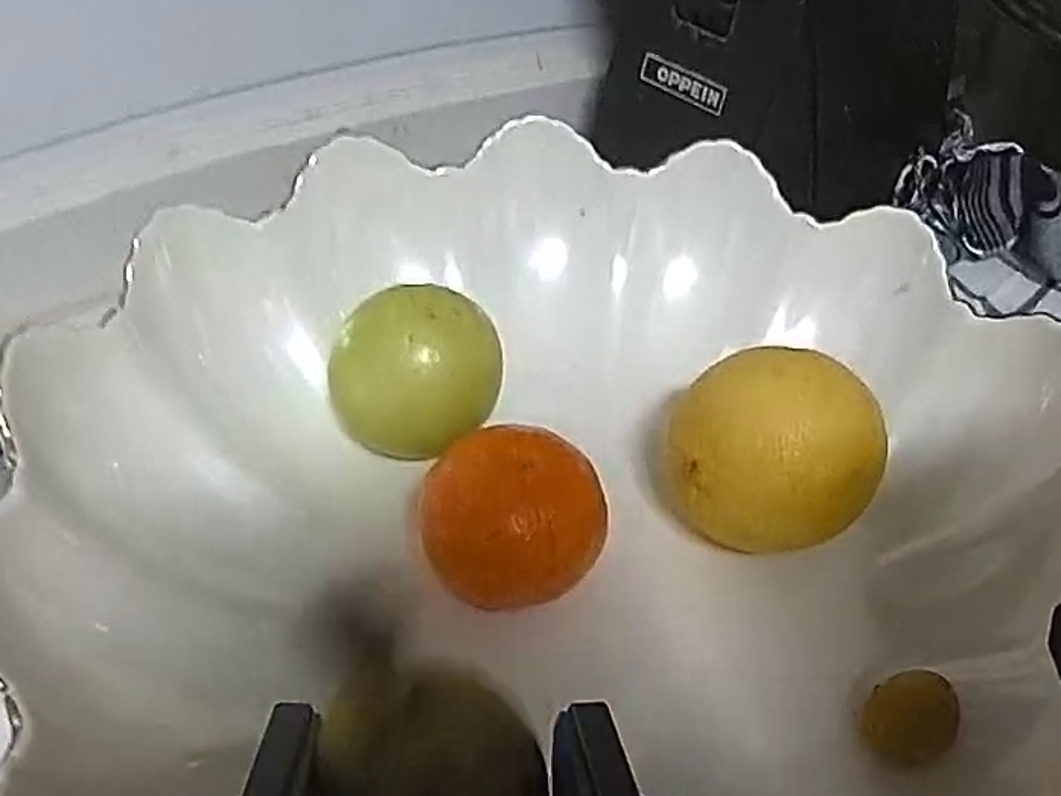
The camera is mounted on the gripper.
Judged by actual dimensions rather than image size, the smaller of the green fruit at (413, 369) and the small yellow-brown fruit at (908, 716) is the small yellow-brown fruit.
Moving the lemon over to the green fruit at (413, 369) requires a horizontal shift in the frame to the left.
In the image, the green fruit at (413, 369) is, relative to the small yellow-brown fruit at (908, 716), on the left.
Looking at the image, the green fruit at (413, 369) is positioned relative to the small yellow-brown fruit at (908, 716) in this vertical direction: up.
